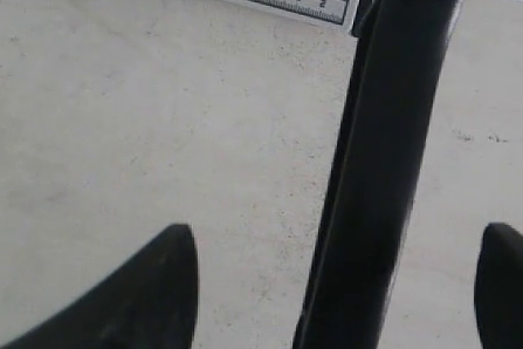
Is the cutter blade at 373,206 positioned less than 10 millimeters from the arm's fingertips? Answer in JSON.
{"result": false}
